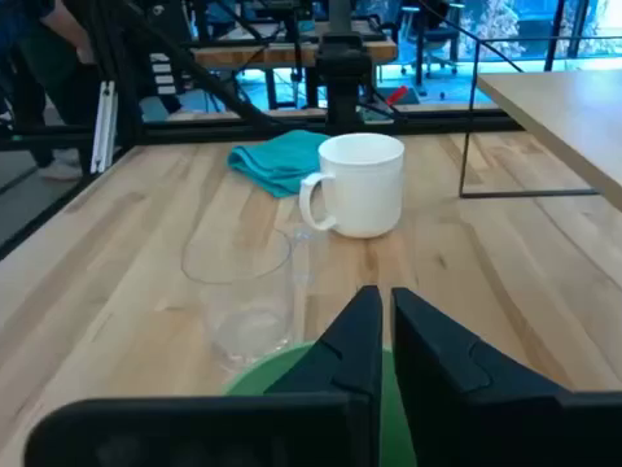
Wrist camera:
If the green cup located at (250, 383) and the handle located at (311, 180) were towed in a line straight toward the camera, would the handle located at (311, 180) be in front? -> no
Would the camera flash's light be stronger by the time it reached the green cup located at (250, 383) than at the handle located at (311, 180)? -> yes
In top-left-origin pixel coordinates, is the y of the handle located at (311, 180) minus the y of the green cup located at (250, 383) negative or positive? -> negative
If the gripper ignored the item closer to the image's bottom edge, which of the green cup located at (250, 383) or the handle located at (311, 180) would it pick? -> the handle
